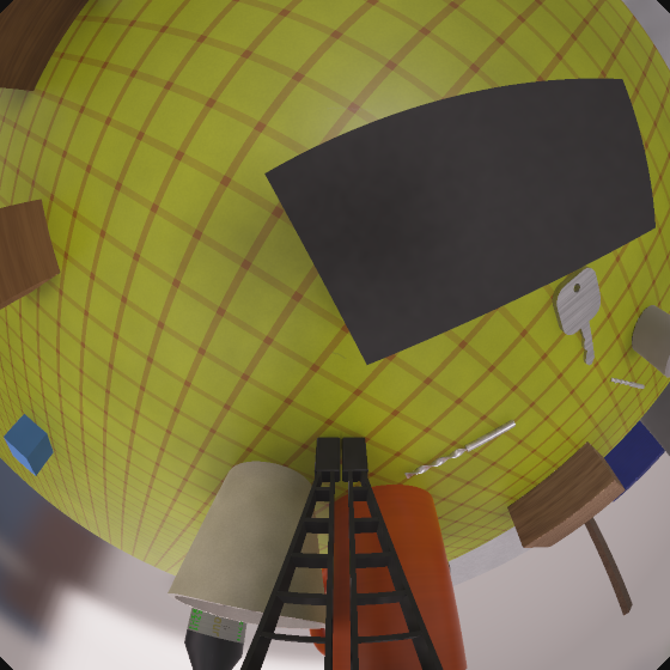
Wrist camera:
Estimate the distance between the camera and the block seen at 467,203. Use centimeters. Format: JSON

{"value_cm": 4.8}

Please report the distance between the lens and the mug seen at 422,576. Use centimeters. Format: JSON

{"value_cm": 9.3}

So how far away from us is the point at 200,487 in this picture? Use centimeters. Format: JSON

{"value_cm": 14.8}

Find the distance between the cylinder seen at 653,337 and the camera. Use centimeters. Format: JSON

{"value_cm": 8.1}

